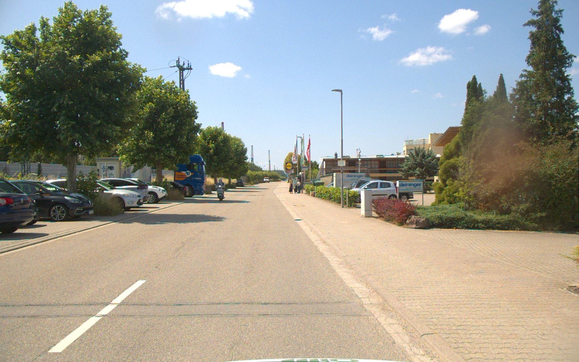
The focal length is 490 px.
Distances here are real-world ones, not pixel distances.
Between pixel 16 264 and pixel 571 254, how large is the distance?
9260 mm

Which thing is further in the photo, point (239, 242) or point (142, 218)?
point (142, 218)

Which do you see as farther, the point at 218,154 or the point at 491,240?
the point at 218,154

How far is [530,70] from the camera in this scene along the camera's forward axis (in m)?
19.8

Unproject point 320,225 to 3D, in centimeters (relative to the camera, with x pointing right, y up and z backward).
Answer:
(87, -151, -1627)

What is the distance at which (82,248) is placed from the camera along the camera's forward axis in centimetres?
1102

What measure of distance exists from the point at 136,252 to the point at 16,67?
13125 mm

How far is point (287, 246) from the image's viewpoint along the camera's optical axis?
453 inches

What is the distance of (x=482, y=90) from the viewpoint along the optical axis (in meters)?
19.9

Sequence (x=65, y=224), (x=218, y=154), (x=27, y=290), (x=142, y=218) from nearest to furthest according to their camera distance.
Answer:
(x=27, y=290) → (x=65, y=224) → (x=142, y=218) → (x=218, y=154)

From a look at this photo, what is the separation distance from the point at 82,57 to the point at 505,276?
59.0 feet

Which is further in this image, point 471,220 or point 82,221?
point 82,221

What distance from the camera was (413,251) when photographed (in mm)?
10338

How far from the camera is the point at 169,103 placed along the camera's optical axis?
117 ft

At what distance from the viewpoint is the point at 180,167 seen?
143ft

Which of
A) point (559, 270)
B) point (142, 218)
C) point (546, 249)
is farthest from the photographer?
point (142, 218)

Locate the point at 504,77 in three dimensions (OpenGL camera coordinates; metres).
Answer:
(8.47, 3.88, -19.63)

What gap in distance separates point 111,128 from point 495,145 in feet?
48.8

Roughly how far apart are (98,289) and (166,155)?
31.5 m

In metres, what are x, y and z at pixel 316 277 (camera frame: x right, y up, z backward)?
(0.36, -1.50, -7.77)

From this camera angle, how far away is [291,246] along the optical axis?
11.5 metres

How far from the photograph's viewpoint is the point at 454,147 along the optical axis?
2237 centimetres

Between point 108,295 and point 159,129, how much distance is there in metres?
30.3
